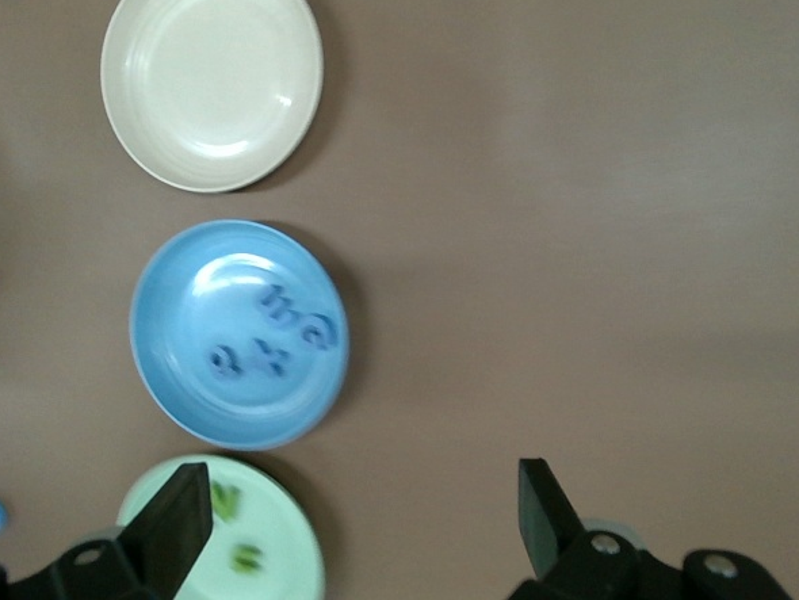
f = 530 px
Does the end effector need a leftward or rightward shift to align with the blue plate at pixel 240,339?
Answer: Left.
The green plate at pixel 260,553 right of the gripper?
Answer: No.
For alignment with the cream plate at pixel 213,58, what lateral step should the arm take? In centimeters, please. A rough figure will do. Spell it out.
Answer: Left fifteen centimetres.
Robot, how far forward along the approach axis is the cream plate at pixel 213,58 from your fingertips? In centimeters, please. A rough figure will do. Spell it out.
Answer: Thirty-one centimetres.
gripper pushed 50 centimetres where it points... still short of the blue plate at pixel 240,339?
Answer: No.
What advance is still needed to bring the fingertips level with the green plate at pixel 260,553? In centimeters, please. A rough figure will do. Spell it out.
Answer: Twenty-nine centimetres.
